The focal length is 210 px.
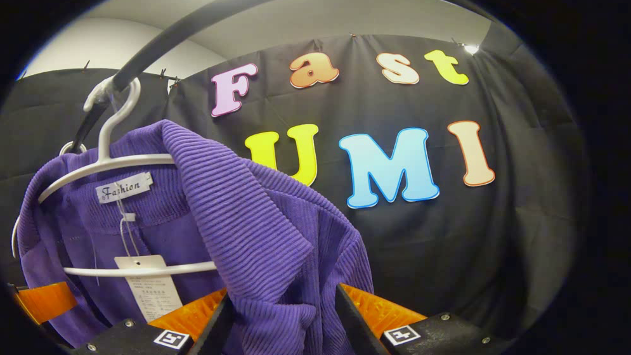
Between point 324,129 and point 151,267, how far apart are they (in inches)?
33.26

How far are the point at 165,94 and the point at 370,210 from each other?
1.45m

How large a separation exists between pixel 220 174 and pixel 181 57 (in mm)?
2119

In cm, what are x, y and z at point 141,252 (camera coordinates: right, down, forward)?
(-14.8, 7.1, 11.6)

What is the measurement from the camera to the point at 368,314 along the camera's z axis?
3.59 inches

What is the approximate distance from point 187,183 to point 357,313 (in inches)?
5.28

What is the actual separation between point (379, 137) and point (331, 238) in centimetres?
73.9

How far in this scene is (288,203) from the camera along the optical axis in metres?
0.16

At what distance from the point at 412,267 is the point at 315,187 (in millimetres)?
592

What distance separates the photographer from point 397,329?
64 millimetres

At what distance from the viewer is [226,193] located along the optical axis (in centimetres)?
11.4

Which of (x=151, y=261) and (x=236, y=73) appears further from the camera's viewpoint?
(x=236, y=73)

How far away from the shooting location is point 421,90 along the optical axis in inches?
31.25

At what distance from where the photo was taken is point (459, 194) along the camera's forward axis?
741 millimetres

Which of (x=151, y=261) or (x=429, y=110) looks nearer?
(x=151, y=261)

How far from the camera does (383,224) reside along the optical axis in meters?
0.78

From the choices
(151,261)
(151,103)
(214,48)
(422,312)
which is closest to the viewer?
(151,261)

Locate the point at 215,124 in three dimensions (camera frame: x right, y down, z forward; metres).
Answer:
(-0.515, -0.331, 0.947)

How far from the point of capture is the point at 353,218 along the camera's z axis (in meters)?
0.81

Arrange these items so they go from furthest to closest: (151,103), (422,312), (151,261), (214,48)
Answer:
(214,48) > (151,103) > (422,312) > (151,261)

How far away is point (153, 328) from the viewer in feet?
0.15

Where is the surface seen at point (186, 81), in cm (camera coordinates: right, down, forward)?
(-79.8, -75.2, 99.9)

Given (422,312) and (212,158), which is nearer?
(212,158)
